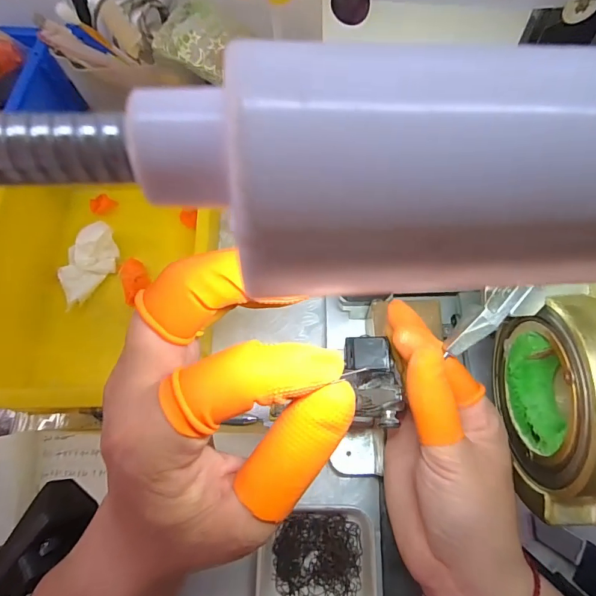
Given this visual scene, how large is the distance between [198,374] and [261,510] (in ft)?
0.149

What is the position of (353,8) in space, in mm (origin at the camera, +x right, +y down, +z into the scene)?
(18, -87, 129)

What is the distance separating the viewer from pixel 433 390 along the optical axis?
177 millimetres

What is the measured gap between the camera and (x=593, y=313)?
0.535 feet

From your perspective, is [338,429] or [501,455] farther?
[501,455]

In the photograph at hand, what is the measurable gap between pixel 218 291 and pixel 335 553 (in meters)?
0.258

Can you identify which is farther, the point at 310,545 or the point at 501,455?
the point at 310,545

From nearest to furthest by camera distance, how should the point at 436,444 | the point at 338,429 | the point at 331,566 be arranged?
the point at 338,429 → the point at 436,444 → the point at 331,566

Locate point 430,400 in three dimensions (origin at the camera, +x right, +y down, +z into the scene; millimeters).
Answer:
(60, 47, 177)

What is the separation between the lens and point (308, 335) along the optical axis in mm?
367

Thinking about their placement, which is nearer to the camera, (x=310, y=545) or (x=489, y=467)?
(x=489, y=467)

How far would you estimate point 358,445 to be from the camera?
11.86 inches

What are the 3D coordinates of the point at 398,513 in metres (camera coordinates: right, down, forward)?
(0.053, 0.113, 0.201)

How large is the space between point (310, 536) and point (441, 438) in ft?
0.555

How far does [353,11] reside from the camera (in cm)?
13.0

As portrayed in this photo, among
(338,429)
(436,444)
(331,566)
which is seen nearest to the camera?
(338,429)

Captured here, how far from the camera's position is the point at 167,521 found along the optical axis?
114 mm

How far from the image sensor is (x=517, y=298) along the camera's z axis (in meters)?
0.180

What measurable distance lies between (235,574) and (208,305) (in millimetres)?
263

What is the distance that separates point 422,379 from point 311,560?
0.629 feet

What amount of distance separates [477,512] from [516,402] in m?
0.070

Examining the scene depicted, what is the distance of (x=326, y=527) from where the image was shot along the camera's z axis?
290 millimetres

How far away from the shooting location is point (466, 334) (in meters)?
0.184
